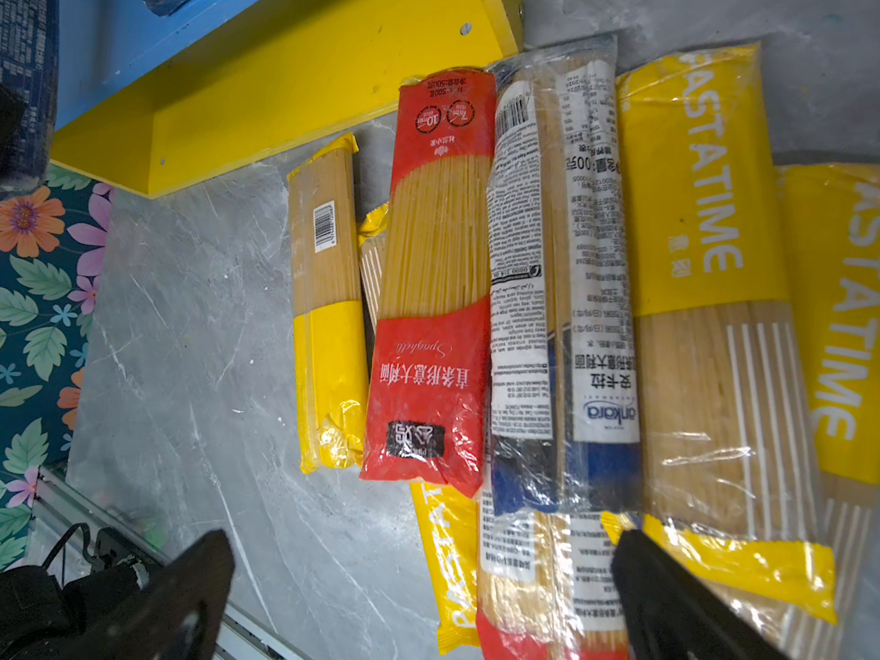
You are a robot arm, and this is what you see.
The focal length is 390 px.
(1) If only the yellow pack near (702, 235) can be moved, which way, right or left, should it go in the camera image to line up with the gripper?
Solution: left
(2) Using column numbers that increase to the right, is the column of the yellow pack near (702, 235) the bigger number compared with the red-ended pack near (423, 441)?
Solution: yes
